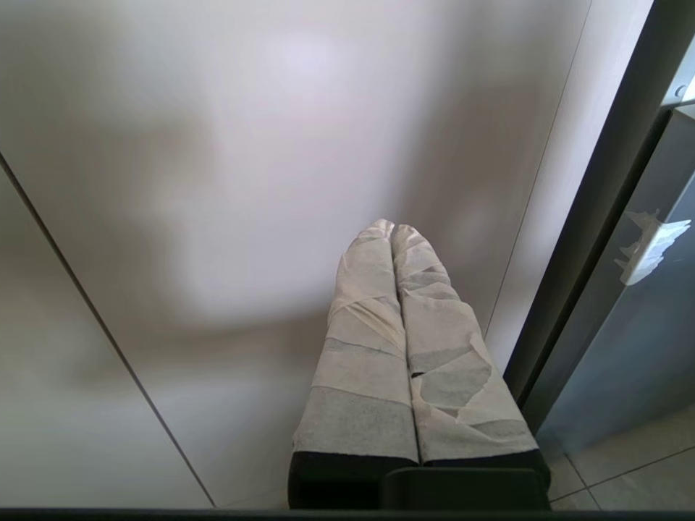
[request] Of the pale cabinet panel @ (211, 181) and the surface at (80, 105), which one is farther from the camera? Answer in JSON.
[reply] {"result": "pale cabinet panel @ (211, 181)"}
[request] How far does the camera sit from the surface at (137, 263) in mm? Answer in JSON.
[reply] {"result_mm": 402}
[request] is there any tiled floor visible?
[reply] yes, in the bottom right
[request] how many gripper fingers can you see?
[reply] two
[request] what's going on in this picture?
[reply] a gripper with two fingers wrapped in pale tape is in front of smooth, light-coloured panels, with a grey metallic-looking surface and some floor tiles off to the right.
